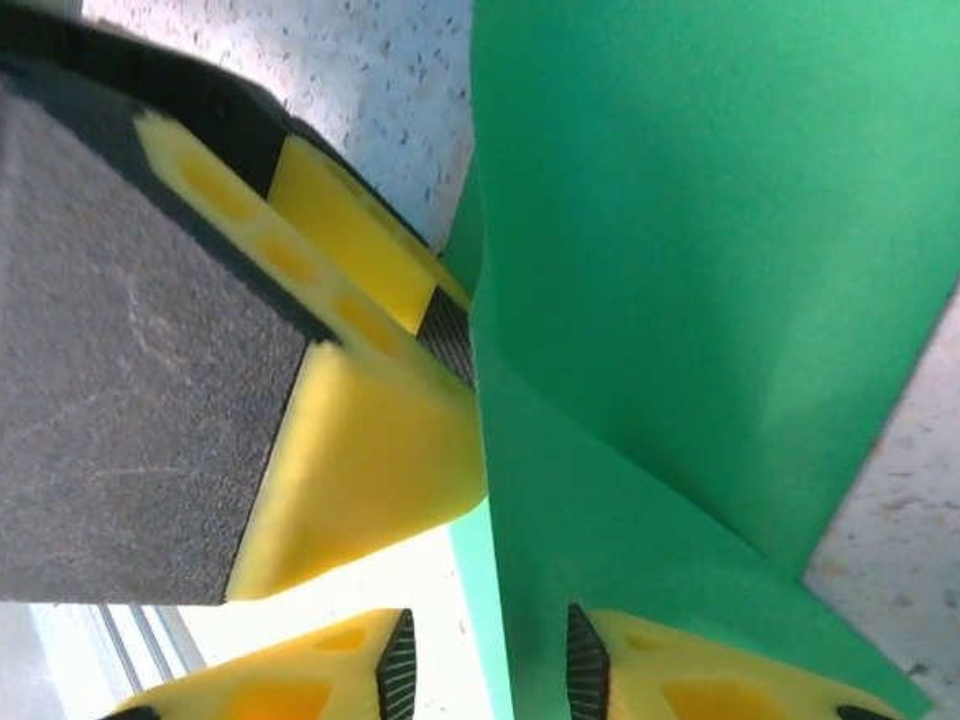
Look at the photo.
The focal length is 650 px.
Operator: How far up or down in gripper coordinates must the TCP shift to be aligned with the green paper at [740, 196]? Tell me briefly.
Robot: You'd move 56 millimetres up.
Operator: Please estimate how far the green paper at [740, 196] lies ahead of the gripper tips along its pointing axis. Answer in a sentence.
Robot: The remaining forward travel before the fingers are even with the green paper at [740, 196] is 38 millimetres.
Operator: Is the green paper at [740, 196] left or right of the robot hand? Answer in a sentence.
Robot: For alignment with the green paper at [740, 196], the direction of travel is right.
